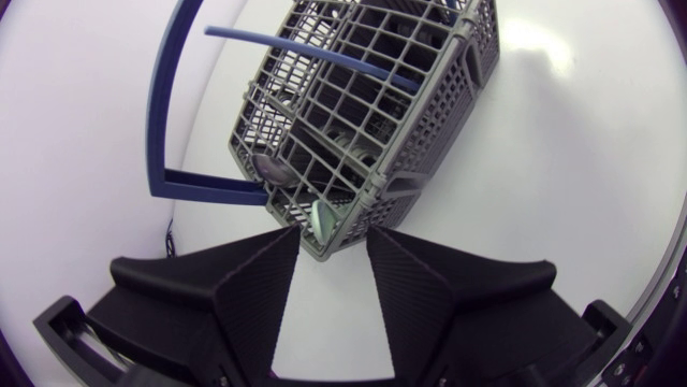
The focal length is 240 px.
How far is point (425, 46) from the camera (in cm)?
10.9
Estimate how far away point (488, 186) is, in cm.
18.4
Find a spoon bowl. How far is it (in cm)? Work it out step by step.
Pixel: (322, 217)
Edge pixels: (323, 202), (323, 245)
Size in the image = 245 − 202 = 43 px
Physical size ≈ 2.6 cm
Distance from the camera = focal length × physical size ÷ size in the image = 240 × 2.6 ÷ 43 = 14.5 cm
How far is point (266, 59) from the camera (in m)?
0.189
